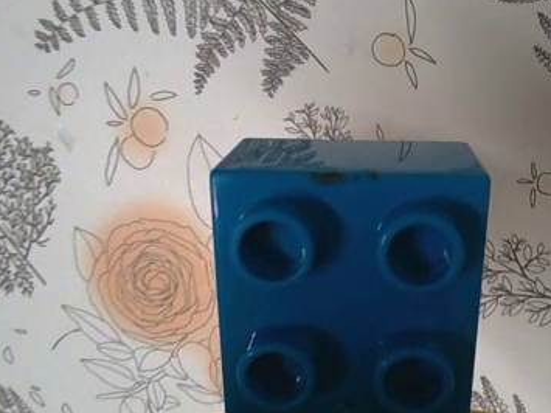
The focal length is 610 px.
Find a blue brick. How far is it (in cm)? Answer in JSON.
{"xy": [356, 311], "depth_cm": 7.3}
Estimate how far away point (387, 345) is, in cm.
7.4
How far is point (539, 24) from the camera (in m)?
0.145
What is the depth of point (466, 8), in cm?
14.7
